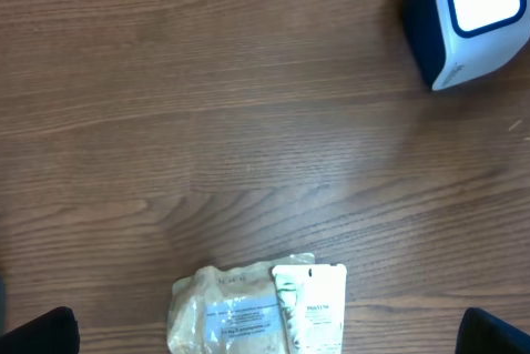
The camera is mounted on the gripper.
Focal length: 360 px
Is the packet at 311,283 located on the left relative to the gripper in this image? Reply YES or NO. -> NO
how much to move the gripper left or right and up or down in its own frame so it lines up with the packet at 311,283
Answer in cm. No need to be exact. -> 5 cm right; 14 cm down
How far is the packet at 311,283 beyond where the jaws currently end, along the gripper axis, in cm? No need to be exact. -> 20 cm
